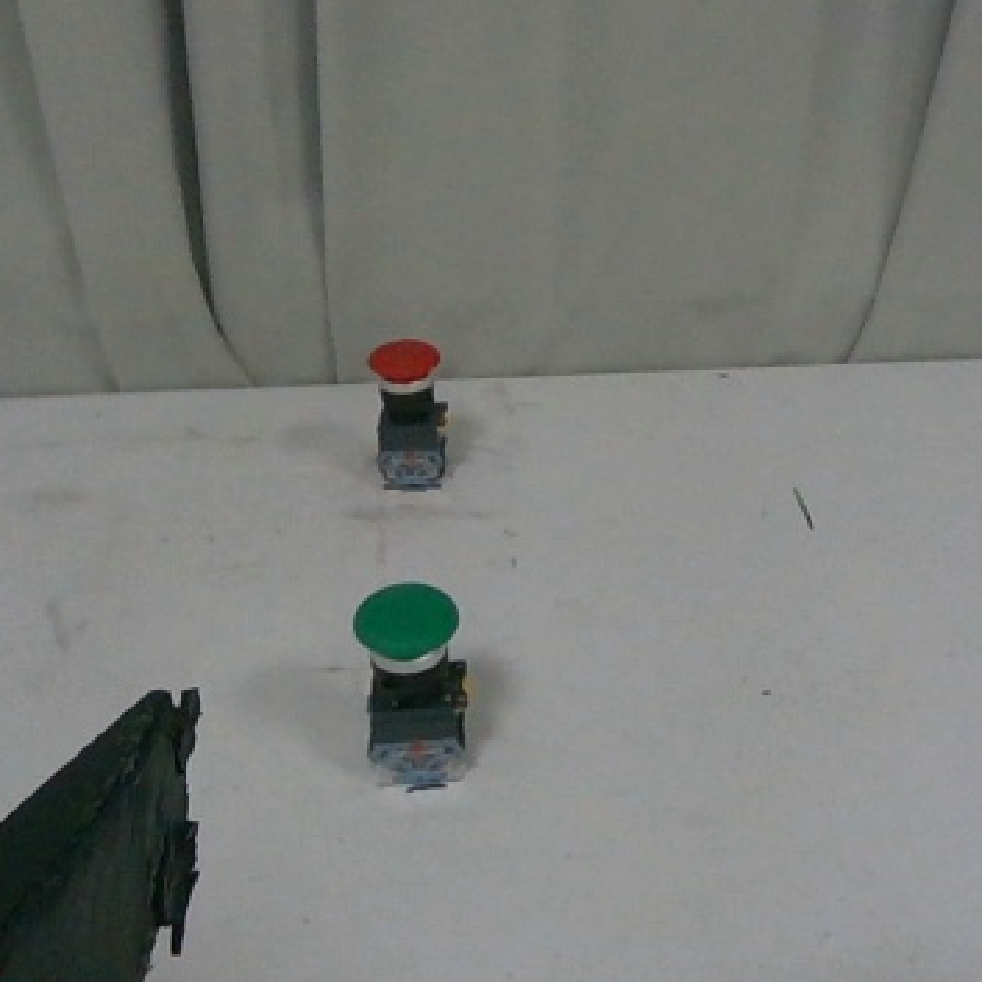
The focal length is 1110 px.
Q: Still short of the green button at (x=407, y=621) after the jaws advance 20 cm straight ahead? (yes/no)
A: yes
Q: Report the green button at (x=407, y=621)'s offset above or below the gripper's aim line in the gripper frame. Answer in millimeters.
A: down by 185 mm
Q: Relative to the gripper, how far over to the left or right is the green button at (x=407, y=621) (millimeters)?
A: left by 45 mm
